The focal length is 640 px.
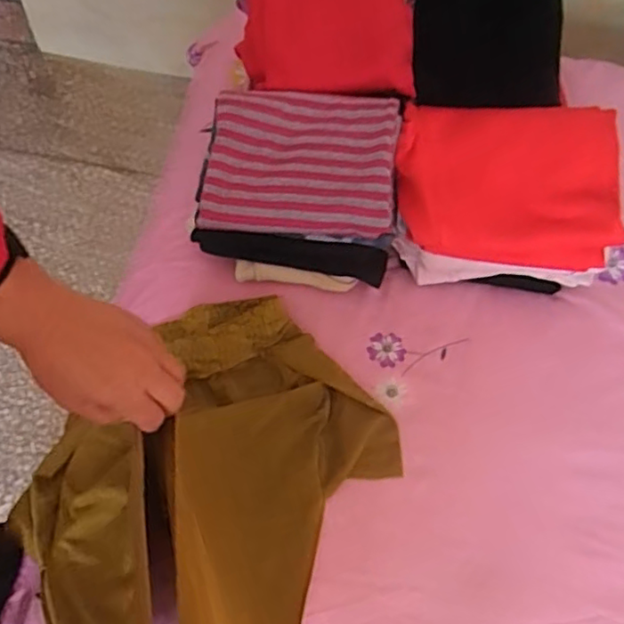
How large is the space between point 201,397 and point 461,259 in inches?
13.06

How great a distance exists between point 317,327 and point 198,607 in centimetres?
39.0

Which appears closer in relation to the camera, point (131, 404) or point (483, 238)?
point (131, 404)

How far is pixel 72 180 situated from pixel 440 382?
1031mm

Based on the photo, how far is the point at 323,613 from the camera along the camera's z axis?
0.636 meters

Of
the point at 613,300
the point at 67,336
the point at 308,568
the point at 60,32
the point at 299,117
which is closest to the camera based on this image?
the point at 67,336

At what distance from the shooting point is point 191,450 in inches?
25.37

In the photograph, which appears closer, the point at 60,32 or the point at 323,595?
the point at 323,595

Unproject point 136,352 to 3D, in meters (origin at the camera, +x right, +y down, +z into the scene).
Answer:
(-0.131, 0.030, 0.478)

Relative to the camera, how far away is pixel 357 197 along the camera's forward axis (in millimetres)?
671

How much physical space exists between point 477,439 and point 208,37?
752 millimetres

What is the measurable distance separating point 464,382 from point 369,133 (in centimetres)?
30.6

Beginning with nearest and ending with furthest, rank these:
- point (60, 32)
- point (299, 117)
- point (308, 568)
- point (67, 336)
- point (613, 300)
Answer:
point (67, 336) < point (308, 568) < point (299, 117) < point (613, 300) < point (60, 32)

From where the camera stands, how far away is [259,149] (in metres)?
0.698

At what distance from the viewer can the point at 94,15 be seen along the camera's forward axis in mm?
1436

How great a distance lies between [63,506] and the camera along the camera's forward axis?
0.674 meters

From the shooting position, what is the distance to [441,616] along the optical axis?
0.643m

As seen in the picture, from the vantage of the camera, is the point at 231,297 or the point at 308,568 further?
the point at 231,297

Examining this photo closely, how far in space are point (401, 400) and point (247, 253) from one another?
245 mm

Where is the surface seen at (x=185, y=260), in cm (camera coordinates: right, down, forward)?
(-15.7, -6.4, 78.8)

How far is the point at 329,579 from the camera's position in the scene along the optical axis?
0.651m

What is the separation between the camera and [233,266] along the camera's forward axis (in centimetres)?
75.7

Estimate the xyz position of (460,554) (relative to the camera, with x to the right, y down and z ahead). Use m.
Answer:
(0.154, 0.251, 0.672)
